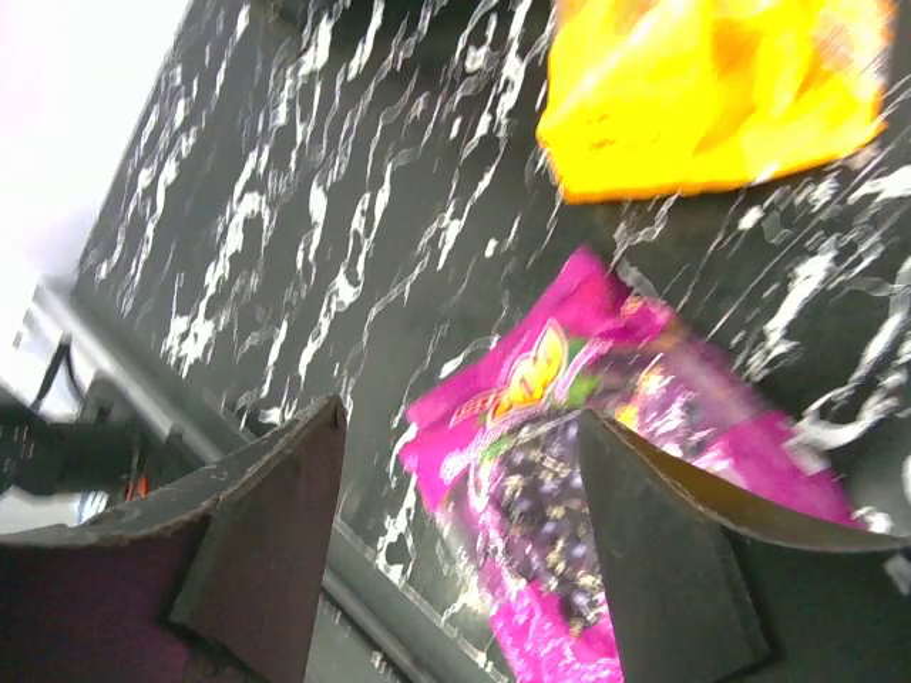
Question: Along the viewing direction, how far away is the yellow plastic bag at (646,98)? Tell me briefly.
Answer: The estimated depth of the yellow plastic bag at (646,98) from the camera is 22.4 cm.

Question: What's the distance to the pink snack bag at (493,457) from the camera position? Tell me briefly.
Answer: The range from the camera to the pink snack bag at (493,457) is 22.4 cm.

